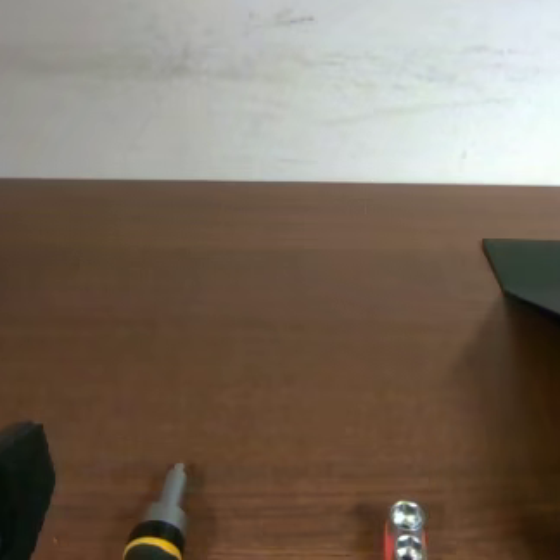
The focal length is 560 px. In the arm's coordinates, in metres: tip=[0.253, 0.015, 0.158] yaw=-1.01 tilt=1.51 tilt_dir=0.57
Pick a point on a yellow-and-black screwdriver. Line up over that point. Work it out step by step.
Yellow-and-black screwdriver: at (161, 531)
Where the gripper would land: below the image
Offset right in the image ≈ -0.066 m
Offset up in the image ≈ 0.083 m
Image right, in the arm's axes = (cos(yaw), sin(yaw)) = (cos(-1.01), sin(-1.01)) = (0.532, -0.847)
Image up, in the arm's axes = (-sin(yaw), cos(yaw)) = (0.847, 0.532)
Move = offset right * image right + offset up * image up = -0.066 * (0.532, -0.847) + 0.083 * (0.847, 0.532) = (0.035, 0.100) m
New position = tip + move = (0.253, 0.015) + (0.035, 0.100) = (0.288, 0.115) m
Distance to move = sqrt(0.035^2 + 0.100^2) = 0.106 m
Lined up before the move (within 0.02 m)? 0.106 >= 0.02, so no
